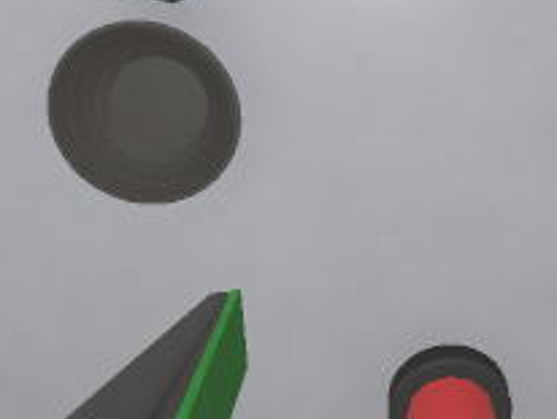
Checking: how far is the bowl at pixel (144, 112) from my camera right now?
The depth is 19.6 inches.

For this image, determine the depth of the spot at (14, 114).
That's 20.3 inches.

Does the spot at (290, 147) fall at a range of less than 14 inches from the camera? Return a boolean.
false

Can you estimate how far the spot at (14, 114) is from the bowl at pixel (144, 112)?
My estimate is 3.3 inches.

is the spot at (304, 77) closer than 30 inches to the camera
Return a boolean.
true

